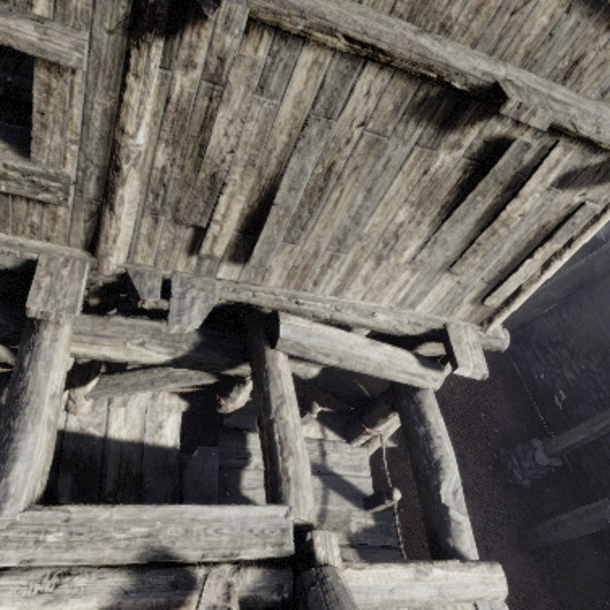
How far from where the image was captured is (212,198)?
14.6 feet

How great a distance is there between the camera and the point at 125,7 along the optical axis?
3288 mm

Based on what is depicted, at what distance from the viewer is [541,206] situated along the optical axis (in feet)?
16.9

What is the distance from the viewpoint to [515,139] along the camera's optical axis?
4.36 m

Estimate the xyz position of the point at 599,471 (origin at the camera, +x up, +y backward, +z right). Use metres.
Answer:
(-3.75, -12.18, 6.58)

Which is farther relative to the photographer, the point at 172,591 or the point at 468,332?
the point at 468,332

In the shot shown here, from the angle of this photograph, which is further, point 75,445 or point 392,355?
point 75,445

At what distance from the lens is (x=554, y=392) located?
13348 millimetres

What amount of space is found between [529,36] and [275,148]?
2009 millimetres

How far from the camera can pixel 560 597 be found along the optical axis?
10603mm

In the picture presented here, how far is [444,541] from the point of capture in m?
5.79

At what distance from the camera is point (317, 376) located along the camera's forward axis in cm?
728

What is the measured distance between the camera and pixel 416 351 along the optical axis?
22.5 ft

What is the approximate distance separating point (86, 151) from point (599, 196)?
4690 millimetres

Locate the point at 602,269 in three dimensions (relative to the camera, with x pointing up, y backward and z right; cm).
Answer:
(82, -1237, 679)

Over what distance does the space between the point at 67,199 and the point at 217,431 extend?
4.96 metres

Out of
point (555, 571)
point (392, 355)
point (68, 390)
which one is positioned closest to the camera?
point (392, 355)

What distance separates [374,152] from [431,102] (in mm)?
577

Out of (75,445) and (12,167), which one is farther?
(75,445)

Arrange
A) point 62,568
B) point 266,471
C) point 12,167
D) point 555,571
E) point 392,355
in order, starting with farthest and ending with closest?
point 555,571, point 392,355, point 266,471, point 12,167, point 62,568

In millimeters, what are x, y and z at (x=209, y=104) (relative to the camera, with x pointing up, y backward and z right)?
(1513, -3845, -730)

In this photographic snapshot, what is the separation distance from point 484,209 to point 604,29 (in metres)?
1.68

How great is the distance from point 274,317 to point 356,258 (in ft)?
3.44
